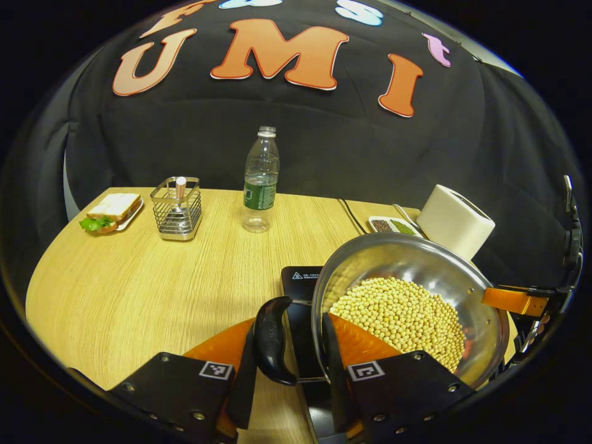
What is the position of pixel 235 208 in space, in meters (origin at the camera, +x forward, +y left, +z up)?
(0.446, 0.141, 0.036)

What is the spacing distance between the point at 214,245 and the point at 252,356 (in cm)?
28.0

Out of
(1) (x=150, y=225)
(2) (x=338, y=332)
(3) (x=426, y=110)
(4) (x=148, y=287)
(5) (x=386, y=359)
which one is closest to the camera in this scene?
(5) (x=386, y=359)

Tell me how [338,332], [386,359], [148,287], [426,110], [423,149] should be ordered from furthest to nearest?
[423,149], [426,110], [148,287], [338,332], [386,359]

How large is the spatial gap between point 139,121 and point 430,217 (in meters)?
0.960

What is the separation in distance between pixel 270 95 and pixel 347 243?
0.492m

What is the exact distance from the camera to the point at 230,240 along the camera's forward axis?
35.0cm

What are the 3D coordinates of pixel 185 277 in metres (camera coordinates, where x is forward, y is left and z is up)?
(0.257, 0.169, -0.096)

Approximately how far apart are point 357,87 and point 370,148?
23.6cm

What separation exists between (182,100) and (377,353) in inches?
27.09

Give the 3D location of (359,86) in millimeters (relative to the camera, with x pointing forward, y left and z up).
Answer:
(431, -192, 460)

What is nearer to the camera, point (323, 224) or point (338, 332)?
point (338, 332)

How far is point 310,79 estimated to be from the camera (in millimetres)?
412

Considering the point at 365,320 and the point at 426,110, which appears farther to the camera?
the point at 426,110

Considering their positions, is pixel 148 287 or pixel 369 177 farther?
pixel 369 177

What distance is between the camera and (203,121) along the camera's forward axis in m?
0.451

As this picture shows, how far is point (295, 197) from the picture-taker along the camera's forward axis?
0.539 m

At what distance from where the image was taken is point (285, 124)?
49.2 centimetres

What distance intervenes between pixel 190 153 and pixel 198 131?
0.279 ft

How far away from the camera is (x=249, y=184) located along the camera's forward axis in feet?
1.082

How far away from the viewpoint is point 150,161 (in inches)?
19.69

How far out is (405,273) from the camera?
0.246 metres

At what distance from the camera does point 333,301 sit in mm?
200
